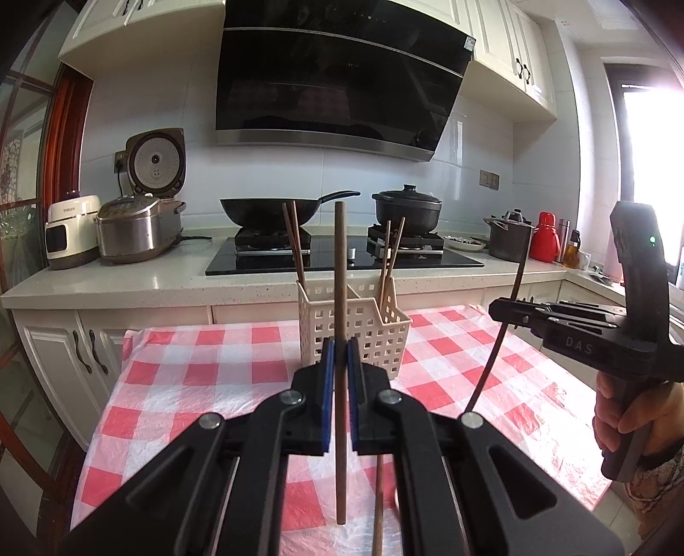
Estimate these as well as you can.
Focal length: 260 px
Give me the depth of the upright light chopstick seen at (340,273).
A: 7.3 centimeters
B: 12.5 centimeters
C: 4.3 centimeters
B: 12.5 centimeters
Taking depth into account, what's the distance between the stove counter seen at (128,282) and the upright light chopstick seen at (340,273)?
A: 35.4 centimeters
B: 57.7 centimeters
B: 57.7 centimeters
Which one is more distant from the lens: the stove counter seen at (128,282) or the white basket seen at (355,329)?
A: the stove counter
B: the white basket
A: the stove counter
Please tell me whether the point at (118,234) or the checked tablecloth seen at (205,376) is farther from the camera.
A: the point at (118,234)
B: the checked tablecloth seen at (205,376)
A: the point at (118,234)
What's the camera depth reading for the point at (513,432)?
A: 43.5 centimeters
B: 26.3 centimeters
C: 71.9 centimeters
B: 26.3 centimeters
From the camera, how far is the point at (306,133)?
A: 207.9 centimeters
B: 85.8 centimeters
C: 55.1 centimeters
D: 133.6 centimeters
B: 85.8 centimeters
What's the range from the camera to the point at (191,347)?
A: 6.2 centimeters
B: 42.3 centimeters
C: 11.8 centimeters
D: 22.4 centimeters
B: 42.3 centimeters
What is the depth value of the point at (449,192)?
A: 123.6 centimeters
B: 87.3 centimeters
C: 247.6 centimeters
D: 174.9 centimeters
A: 123.6 centimeters
